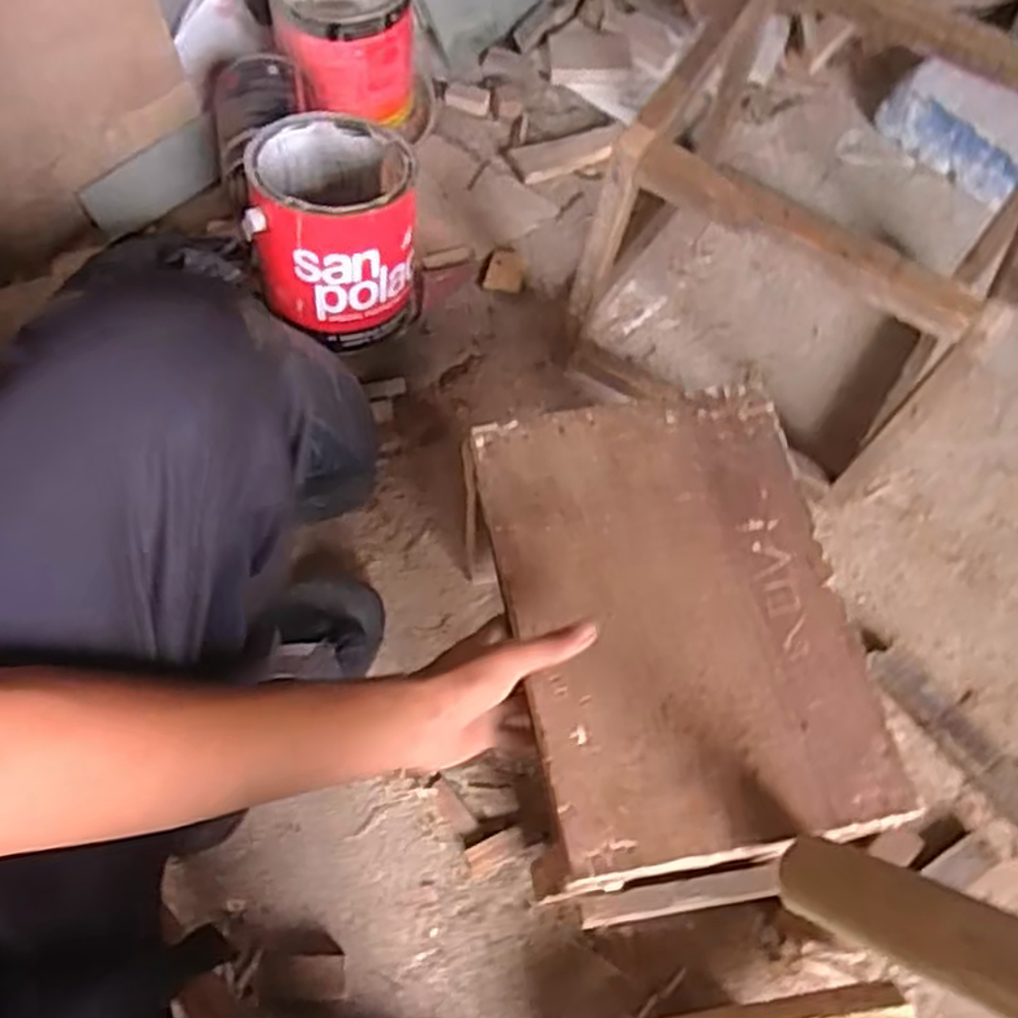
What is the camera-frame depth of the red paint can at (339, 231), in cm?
85.0
